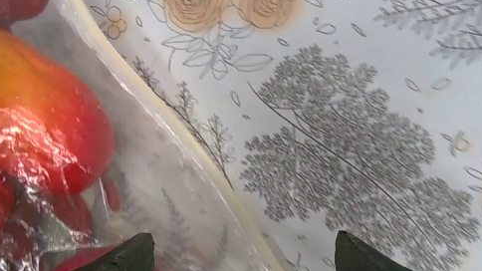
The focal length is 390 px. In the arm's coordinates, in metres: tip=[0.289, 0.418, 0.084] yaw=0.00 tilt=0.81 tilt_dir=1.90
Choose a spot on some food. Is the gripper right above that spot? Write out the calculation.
Food: pixel (29, 118)
Spot straight below the gripper: (284, 213)
Error right in the image ≈ -0.099 m
Error up in the image ≈ 0.048 m
Image right, in the arm's axes = (cos(yaw), sin(yaw)) = (cos(0.00), sin(0.00)) = (1.000, 0.000)
Image up, in the arm's axes = (-sin(yaw), cos(yaw)) = (0.000, 1.000)
Move = error right · image right + error up · image up = -0.099 · (1.000, 0.000) + 0.048 · (0.000, 1.000) = (-0.099, 0.048) m
Target = tip + move = (0.289, 0.418) + (-0.099, 0.048) = (0.190, 0.466) m
Length of the move = √((-0.099)² + 0.048²) = 0.110 m
Lined up (within 0.02 m)? 0.110 ≥ 0.02, so no
